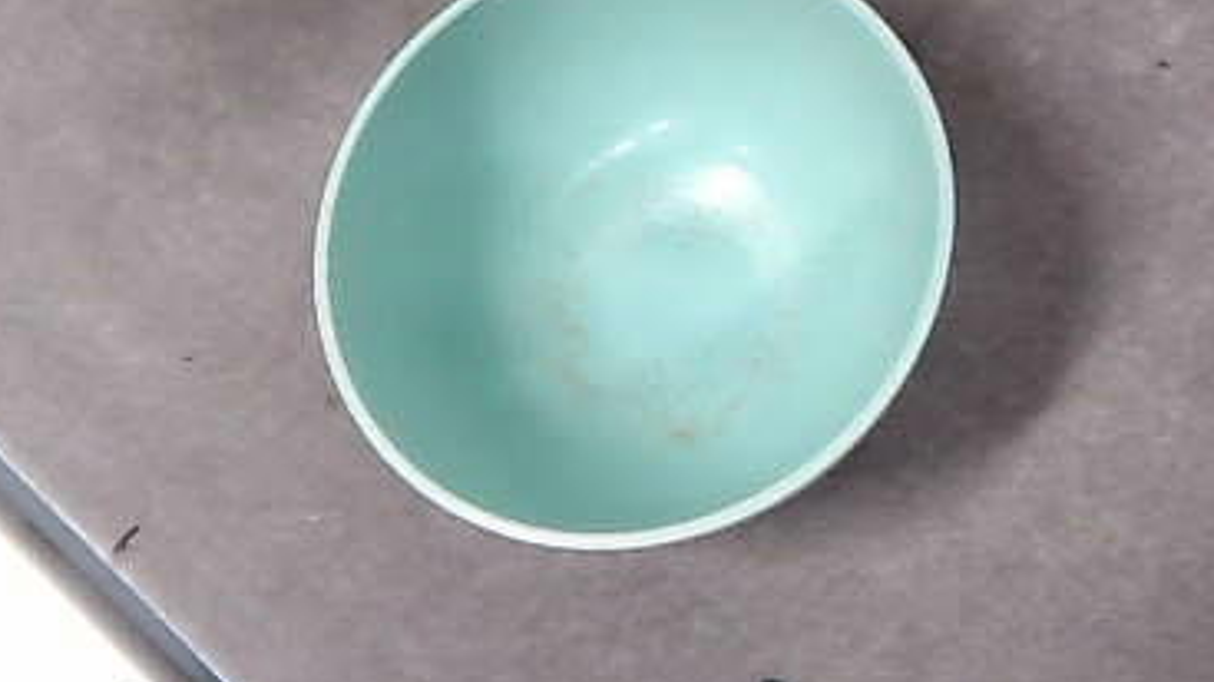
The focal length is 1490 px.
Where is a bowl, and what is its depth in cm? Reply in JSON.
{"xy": [636, 236], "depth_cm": 33.0}
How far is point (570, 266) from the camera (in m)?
0.333
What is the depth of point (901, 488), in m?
0.301
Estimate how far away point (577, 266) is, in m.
0.333
